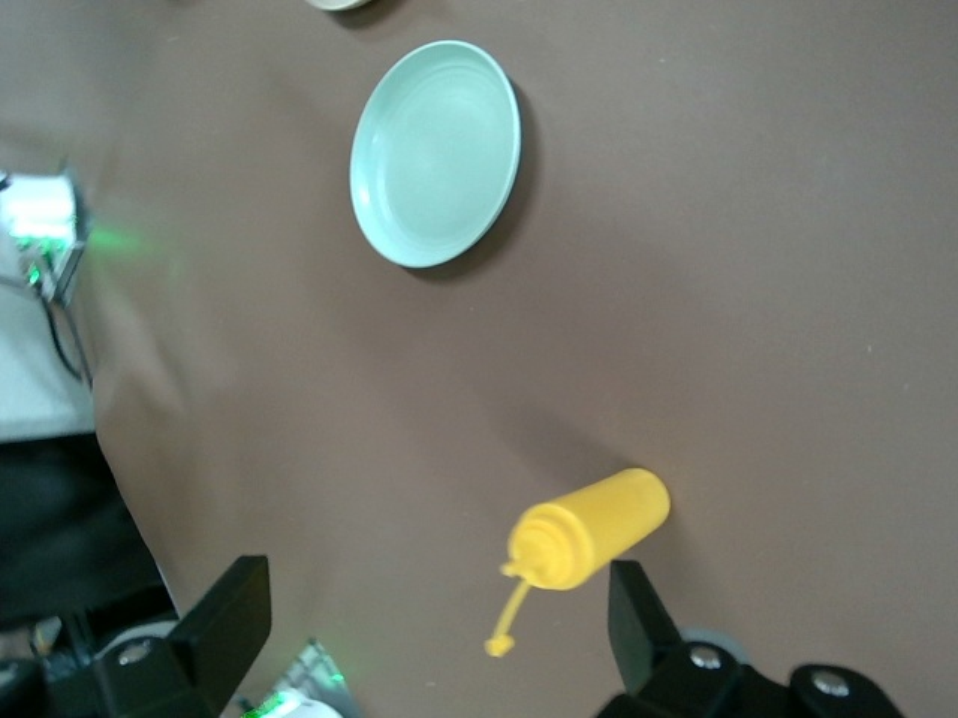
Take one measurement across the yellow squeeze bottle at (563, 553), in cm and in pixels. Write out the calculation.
Real span ≈ 4.8 cm
Endpoints: (528, 511), (586, 581)
Span in pixels = √((586 − 528)² + (581 − 511)²) = 91 px
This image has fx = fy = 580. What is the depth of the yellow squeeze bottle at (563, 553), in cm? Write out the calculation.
Distance = focal length × real span / span in pixels = 580 × 4.8 / 91 = 30.6 cm
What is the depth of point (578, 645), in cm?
46.3
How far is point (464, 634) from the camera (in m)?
0.534
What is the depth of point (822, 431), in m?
0.359
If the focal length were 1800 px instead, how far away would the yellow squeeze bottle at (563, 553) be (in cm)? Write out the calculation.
Distance = focal length × real span / span in pixels = 1800 × 4.8 / 91 = 94.9 cm
